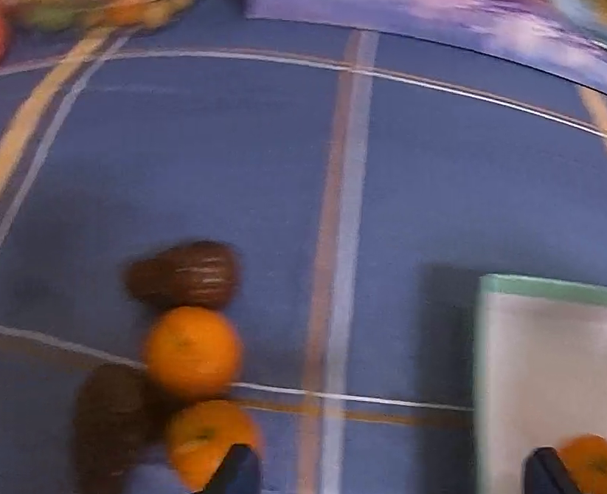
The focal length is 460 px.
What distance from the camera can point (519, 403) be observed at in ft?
0.602

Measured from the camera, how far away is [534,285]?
7.43 inches

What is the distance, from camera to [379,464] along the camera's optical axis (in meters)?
0.171

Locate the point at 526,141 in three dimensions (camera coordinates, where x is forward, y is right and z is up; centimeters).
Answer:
(28.1, 15.0, 7.9)

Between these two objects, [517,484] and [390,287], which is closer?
[517,484]

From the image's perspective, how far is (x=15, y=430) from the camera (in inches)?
6.71

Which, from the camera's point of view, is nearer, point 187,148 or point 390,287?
point 390,287

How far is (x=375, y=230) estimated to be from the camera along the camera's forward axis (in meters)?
0.233

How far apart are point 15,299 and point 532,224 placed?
0.293m

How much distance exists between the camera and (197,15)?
35.4cm

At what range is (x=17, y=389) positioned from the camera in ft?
0.594

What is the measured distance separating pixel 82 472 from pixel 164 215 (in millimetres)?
133

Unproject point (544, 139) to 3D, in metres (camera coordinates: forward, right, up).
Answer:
(0.285, 0.167, 0.084)

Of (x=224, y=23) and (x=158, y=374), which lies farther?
(x=224, y=23)

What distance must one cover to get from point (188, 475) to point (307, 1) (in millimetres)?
344

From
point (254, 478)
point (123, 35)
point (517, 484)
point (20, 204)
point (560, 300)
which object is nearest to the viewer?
point (254, 478)

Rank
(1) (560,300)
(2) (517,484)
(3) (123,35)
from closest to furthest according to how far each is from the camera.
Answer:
(2) (517,484) → (1) (560,300) → (3) (123,35)

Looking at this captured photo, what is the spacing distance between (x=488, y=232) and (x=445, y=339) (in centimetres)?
7.1

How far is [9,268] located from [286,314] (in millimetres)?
161

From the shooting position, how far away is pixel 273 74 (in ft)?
0.987

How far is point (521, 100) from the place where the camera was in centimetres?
30.9

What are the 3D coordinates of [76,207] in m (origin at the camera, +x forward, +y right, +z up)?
(0.237, -0.131, 0.027)

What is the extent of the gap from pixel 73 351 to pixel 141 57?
229 millimetres
